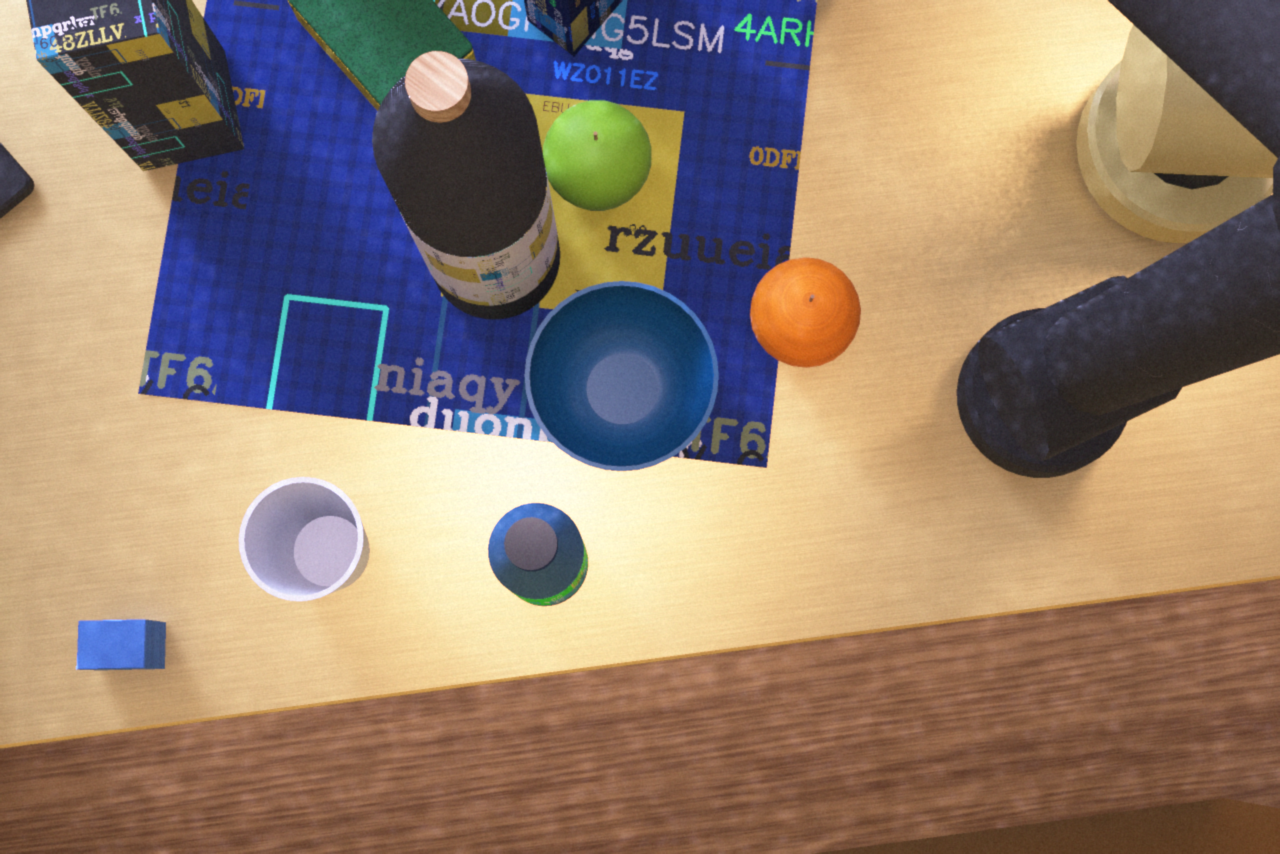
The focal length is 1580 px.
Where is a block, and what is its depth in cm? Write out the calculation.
Position in the image: (121, 644)
Endpoints: (78, 644), (165, 644)
Size in the image = 165 - 78 = 87 px
True size ≈ 5.3 cm
Depth = focal length * true size / size in the image = 1580 * 5.3 / 87 = 96.3 cm
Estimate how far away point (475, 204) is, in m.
0.82
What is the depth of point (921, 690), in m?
1.70
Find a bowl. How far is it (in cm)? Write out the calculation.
Position in the image: (621, 376)
Endpoints: (554, 308), (689, 443)
Size in the image = sqrt((689 - 554)^2 + (443 - 308)^2) = 191 px
True size ≈ 12.2 cm
Depth = focal length * true size / size in the image = 1580 * 12.2 / 191 = 100.9 cm
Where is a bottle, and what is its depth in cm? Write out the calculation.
Position in the image: (470, 183)
Endpoints: (403, 218), (541, 149)
Size in the image = sqrt((541 - 403)^2 + (218 - 149)^2) = 154 px
True size ≈ 8.6 cm
Depth = focal length * true size / size in the image = 1580 * 8.6 / 154 = 88.2 cm
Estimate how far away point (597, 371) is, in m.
1.05
